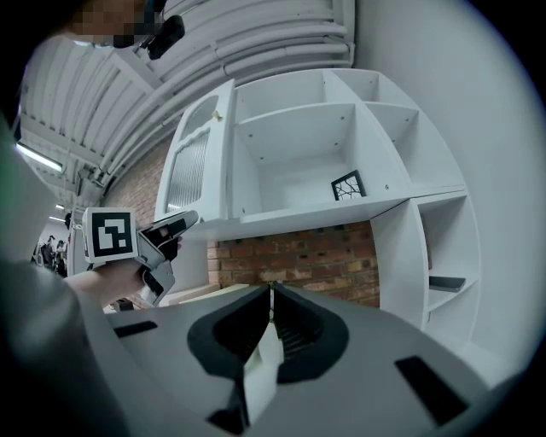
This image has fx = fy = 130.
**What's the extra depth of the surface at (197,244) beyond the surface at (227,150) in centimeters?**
My estimate is 18.6 cm.

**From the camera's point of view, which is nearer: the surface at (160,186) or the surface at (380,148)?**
That would be the surface at (380,148).

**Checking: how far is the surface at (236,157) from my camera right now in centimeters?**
34.0 cm.

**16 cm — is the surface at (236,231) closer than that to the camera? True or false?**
False

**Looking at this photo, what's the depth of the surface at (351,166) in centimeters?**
The surface at (351,166) sits about 43.3 cm away.

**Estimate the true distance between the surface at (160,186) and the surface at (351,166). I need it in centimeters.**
Straight line: 69.2 cm.

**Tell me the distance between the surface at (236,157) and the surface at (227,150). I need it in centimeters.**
It's about 4.2 cm.

